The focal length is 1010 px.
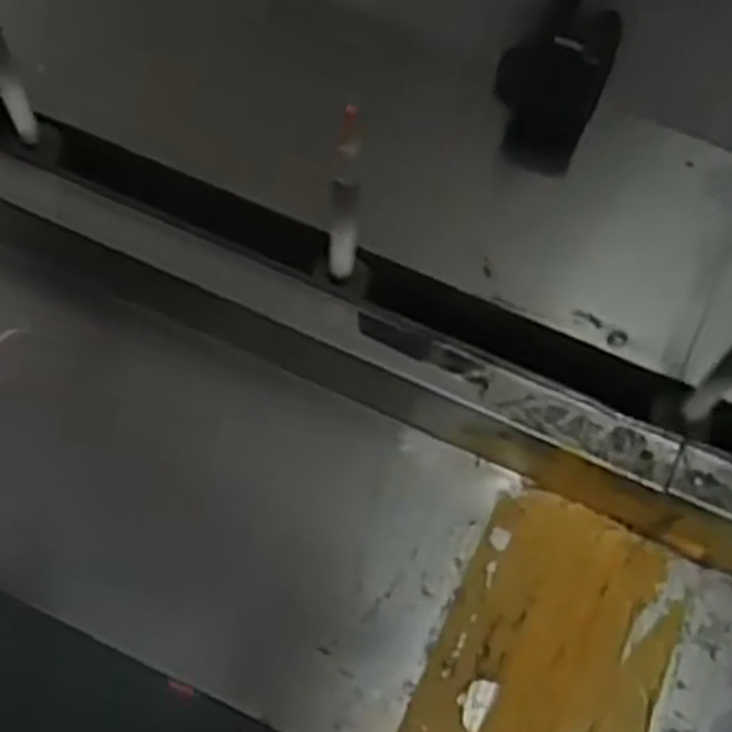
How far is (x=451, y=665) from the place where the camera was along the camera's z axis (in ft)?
2.28

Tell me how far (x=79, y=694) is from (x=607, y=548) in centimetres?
67.3

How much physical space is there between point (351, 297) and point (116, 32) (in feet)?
1.02

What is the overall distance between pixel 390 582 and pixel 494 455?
11.8 cm

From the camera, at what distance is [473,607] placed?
71.4 centimetres

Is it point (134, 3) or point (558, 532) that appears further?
point (134, 3)

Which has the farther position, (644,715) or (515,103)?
(515,103)

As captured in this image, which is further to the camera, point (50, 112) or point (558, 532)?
point (50, 112)

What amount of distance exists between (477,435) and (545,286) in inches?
6.10

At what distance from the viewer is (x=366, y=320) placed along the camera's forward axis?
713 millimetres

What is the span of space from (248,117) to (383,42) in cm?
12.7

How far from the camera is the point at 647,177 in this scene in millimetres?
780

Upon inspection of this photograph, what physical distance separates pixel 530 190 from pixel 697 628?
358 mm

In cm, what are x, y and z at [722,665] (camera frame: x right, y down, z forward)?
(24.4, 20.6, 69.8)

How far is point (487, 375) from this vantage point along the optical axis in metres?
0.70

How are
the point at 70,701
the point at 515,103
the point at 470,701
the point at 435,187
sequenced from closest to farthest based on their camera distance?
1. the point at 470,701
2. the point at 515,103
3. the point at 435,187
4. the point at 70,701

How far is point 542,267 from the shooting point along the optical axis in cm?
82.1

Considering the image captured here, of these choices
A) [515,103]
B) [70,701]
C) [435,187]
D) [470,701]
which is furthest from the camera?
[70,701]

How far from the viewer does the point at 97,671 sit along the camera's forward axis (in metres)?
1.12

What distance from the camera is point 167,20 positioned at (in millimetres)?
837

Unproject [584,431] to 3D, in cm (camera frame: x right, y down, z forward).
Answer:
(14.7, 4.5, 68.9)

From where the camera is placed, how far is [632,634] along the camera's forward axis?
71.4 centimetres

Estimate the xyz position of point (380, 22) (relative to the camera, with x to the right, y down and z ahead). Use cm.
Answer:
(1.1, -27.7, 83.7)
